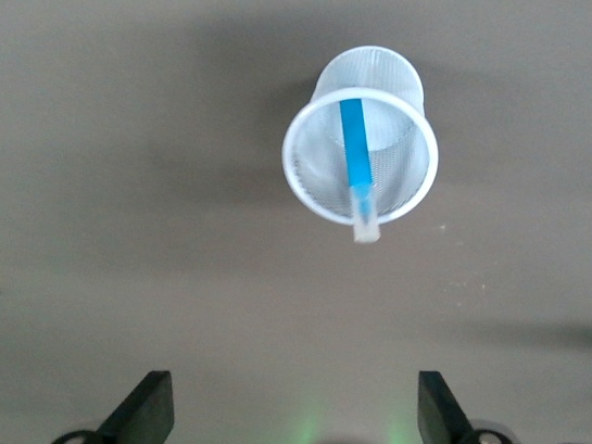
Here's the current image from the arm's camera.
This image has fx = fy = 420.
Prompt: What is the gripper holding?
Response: Nothing

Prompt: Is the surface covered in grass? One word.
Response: No

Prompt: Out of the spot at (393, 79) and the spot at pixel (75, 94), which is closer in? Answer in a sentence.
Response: Pretty sure it's the spot at (393, 79).

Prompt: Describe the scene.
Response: A white mesh-like cup lies on a plain grey-brown surface, with a blue object with a pale, translucent end sticking out of it. Two dark gripper fingers are visible at the bottom edge, with faint green light between them.

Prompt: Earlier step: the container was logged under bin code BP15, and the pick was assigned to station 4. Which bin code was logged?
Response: The logged bin code was BP15.

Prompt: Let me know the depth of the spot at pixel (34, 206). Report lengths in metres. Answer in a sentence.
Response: It's 0.447 m away.

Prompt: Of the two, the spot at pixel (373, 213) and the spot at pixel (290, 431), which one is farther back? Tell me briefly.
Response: The spot at pixel (290, 431).

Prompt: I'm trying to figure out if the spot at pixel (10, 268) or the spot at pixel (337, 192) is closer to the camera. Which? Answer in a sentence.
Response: The spot at pixel (337, 192) is the nearer one.

